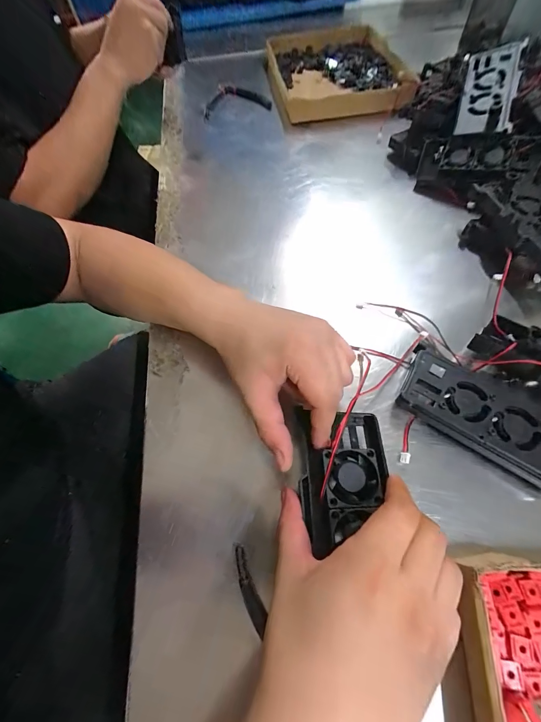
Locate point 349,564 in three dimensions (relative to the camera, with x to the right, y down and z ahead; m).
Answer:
(0.043, 0.110, 0.166)

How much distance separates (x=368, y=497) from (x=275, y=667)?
0.11 m

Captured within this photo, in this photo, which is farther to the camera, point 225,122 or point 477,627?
point 225,122

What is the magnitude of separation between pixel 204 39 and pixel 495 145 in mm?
960

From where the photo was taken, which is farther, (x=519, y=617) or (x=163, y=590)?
(x=163, y=590)

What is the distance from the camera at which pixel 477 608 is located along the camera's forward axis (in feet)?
0.63

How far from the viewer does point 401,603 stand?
0.15 meters

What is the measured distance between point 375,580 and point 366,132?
2.153 feet

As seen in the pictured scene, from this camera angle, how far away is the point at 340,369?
0.24 m

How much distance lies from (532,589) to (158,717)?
1.214 ft

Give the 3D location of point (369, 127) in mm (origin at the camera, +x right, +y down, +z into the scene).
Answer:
(176, -417, 546)

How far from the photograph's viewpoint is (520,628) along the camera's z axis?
0.666 ft

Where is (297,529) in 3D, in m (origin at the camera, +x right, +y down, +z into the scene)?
(0.018, 0.114, 0.207)

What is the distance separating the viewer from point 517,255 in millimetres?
343

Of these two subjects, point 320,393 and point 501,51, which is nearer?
point 320,393

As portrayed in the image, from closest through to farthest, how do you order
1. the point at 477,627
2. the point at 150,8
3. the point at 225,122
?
the point at 477,627 → the point at 150,8 → the point at 225,122

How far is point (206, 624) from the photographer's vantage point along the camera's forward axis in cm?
37.5

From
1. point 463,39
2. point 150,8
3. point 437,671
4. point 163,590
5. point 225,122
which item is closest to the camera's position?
point 437,671

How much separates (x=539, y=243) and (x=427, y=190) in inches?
7.03

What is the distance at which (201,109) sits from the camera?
616 millimetres

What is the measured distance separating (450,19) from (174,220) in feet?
3.44

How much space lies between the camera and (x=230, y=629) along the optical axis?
1.223ft

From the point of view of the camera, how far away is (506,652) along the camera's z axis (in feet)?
0.65
